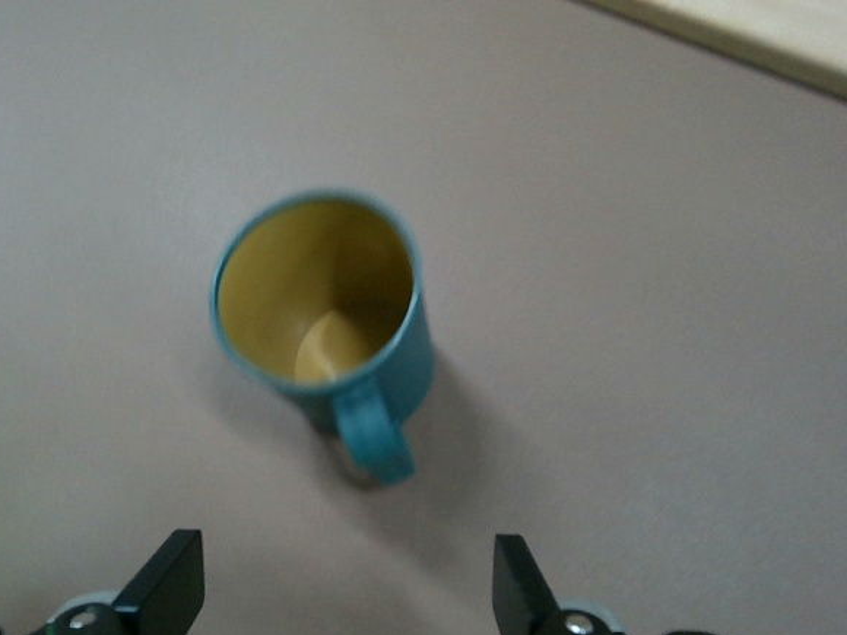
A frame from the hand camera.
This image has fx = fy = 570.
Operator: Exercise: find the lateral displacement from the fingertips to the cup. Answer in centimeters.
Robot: 2.4 cm left
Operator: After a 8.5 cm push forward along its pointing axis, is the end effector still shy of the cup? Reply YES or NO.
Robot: YES
